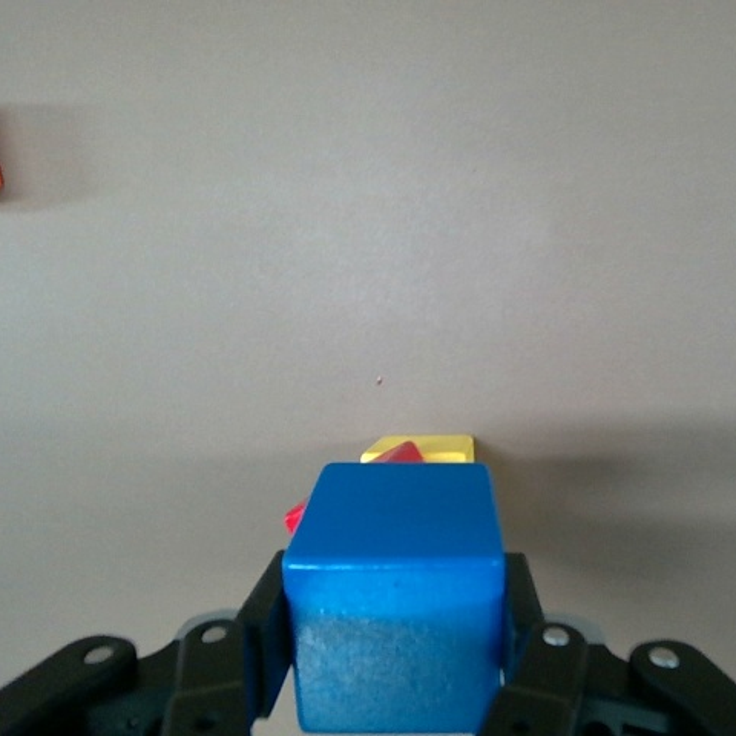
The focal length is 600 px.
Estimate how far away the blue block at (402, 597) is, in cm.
13.2
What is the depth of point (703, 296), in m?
0.298
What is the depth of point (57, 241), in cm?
33.5
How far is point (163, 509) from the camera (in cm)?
33.8
